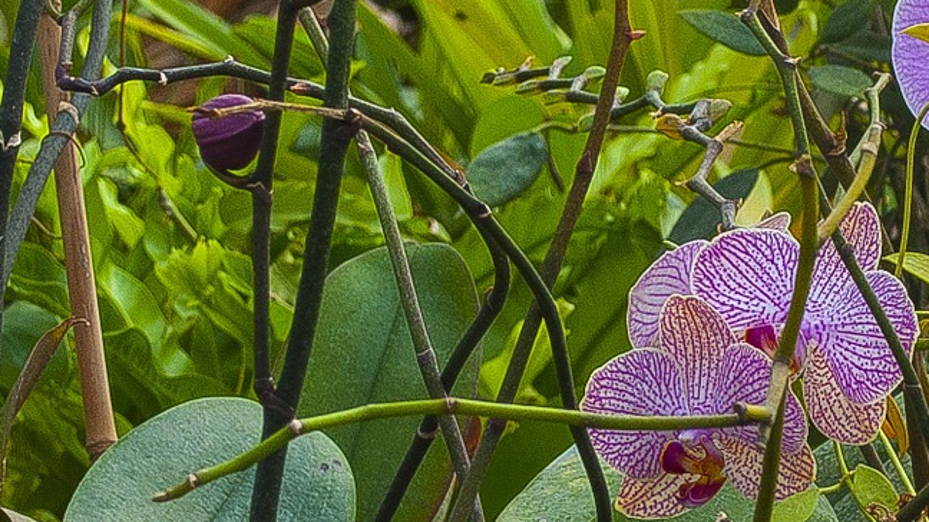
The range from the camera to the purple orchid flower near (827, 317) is 833 millimetres.
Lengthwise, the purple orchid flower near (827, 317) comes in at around 94 millimetres.
